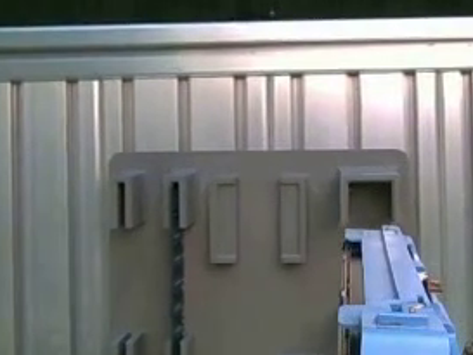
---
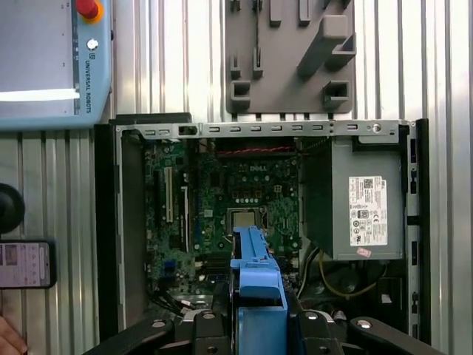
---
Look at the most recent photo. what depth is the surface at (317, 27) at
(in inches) 18.5
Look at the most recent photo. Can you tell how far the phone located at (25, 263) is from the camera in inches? 18.5
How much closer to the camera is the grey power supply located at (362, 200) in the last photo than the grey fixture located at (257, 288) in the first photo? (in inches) 6.2
